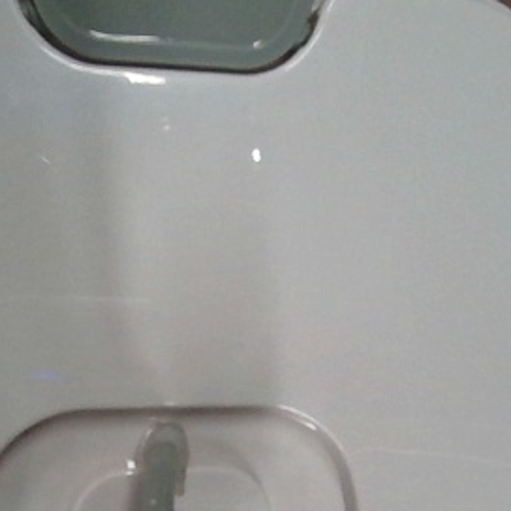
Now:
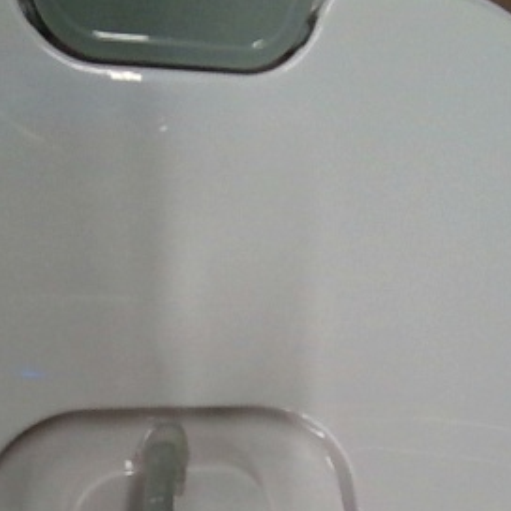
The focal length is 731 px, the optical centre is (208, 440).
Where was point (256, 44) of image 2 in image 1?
moved
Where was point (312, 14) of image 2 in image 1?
moved
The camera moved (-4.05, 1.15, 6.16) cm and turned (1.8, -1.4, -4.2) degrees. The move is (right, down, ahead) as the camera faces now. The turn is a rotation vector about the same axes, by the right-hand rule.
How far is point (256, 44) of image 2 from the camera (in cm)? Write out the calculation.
Match in image 1: it moved, so can't triangulate
Depth ~ 18.3 cm
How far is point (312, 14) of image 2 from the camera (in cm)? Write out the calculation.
Match in image 1: it moved, so can't triangulate
Depth ~ 18.4 cm
